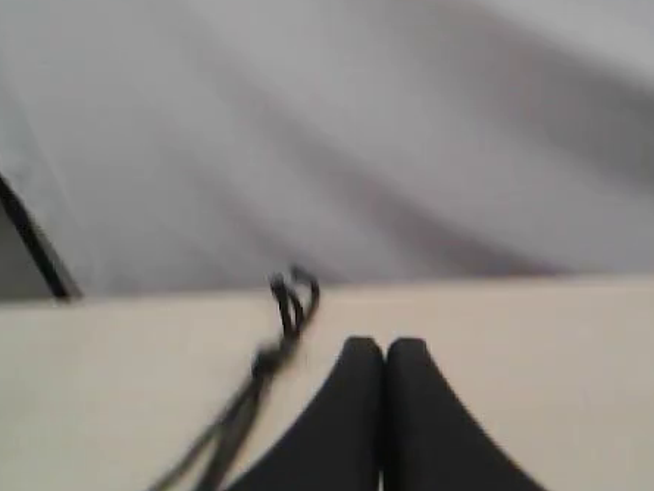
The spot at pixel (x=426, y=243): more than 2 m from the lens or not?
no
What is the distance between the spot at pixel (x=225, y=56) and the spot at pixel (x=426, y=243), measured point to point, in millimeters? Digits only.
302
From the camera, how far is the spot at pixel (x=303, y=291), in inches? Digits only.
28
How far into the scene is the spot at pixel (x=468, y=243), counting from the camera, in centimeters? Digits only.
81
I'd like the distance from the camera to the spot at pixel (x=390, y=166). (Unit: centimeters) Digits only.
77
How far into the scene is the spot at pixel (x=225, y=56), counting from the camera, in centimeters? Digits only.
74
